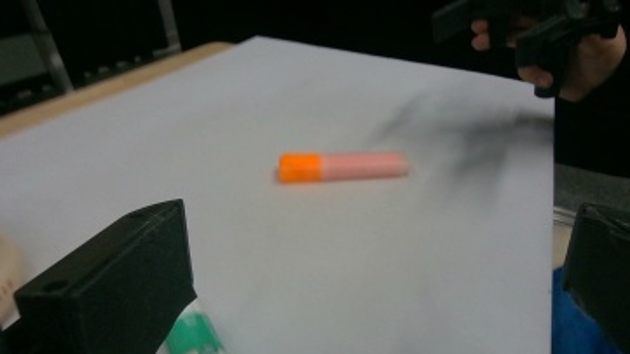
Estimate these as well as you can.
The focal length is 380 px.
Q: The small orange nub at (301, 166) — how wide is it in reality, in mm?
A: approx. 34 millimetres
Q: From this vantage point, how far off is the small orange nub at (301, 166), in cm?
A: approx. 32.3 centimetres
